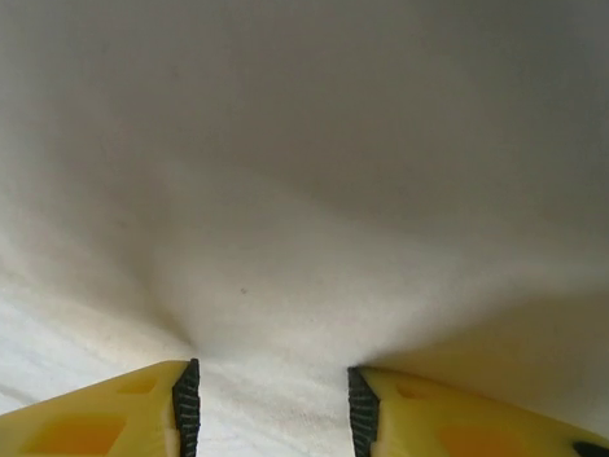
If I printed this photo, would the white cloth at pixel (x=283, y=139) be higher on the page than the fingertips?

Yes.

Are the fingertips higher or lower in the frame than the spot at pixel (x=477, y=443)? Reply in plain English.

In the frame, the fingertips appear higher than the spot at pixel (x=477, y=443).

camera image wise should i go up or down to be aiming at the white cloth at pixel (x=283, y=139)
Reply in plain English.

Up, in the image.

